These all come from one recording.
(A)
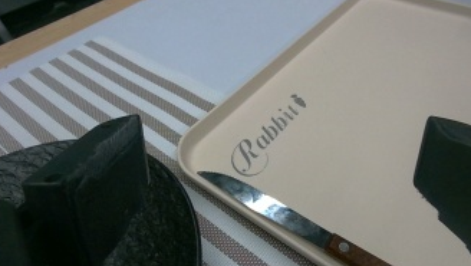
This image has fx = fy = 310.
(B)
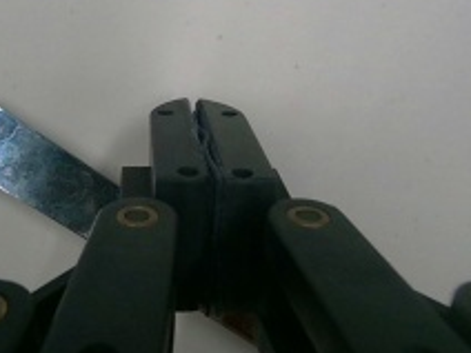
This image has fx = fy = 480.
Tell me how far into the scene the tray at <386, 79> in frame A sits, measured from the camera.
11.8 inches.

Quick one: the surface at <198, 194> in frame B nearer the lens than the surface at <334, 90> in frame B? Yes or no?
Yes.

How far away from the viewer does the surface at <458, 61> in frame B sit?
4.7 inches.

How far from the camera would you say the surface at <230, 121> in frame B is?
3.8 inches.

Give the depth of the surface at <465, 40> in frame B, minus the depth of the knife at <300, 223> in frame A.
-3.2 inches.

